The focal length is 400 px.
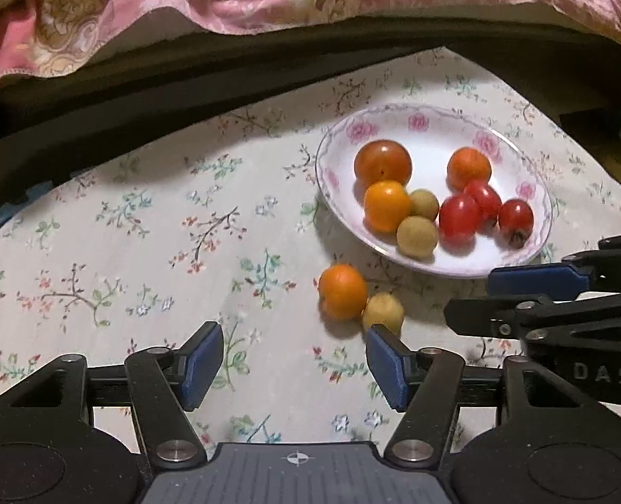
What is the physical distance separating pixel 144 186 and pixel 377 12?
288 millimetres

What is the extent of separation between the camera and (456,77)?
0.41 meters

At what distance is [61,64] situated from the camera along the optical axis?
0.24 meters

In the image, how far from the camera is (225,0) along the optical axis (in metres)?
0.28

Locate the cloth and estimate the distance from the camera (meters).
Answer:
[111,253], 0.256 meters

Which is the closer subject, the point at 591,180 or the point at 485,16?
the point at 591,180

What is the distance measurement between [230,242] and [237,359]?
82 mm

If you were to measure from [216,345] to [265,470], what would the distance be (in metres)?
0.08

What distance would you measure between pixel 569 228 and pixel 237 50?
330 millimetres

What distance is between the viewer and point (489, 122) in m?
0.37

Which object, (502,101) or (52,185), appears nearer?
(52,185)

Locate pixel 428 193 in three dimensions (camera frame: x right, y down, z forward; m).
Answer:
(0.081, -0.040, 0.265)

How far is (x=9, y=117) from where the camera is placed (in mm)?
263

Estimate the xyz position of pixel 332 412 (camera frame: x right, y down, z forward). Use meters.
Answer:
(0.012, 0.085, 0.200)

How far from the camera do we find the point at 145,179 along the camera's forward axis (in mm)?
302

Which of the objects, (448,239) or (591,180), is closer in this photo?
(448,239)

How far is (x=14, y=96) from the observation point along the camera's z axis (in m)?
0.26

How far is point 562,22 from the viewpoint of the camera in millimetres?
454

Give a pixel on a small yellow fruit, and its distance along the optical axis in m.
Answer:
[383, 311], 0.219 m

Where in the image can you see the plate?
[432, 264]
